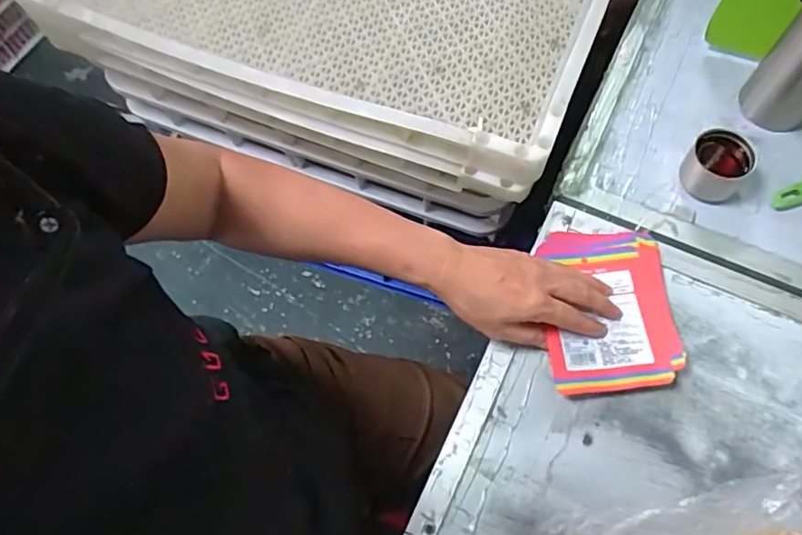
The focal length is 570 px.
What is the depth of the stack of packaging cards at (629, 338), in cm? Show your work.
Edges: (607, 233), (607, 393)
Real size ~ 15.4 cm
Size in the image = 393 - 233 = 160 px
Distance from the camera = focal length * real size / size in the image = 570 * 15.4 / 160 = 54.9 cm
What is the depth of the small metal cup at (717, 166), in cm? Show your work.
Edges: (737, 133), (697, 200)
Real size ~ 8.1 cm
Size in the image = sqrt((737 - 697)**2 + (200 - 133)**2) = 78 px
Distance from the camera = focal length * real size / size in the image = 570 * 8.1 / 78 = 59.2 cm
